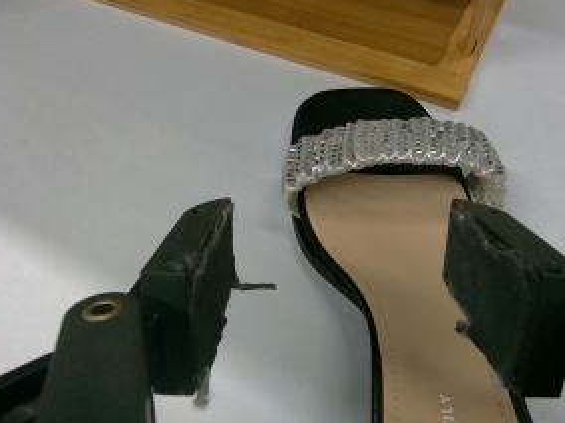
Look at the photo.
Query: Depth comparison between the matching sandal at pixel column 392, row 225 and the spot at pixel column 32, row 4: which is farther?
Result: The spot at pixel column 32, row 4
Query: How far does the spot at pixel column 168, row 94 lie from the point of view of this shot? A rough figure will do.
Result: 278 mm
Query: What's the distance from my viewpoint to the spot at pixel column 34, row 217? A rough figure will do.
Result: 246 mm
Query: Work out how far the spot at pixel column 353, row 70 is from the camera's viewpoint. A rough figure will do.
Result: 259 mm
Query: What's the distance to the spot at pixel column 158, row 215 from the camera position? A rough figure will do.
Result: 237 mm
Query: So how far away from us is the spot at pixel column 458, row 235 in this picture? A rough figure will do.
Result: 93 mm
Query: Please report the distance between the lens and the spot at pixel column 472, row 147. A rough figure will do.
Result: 175 mm
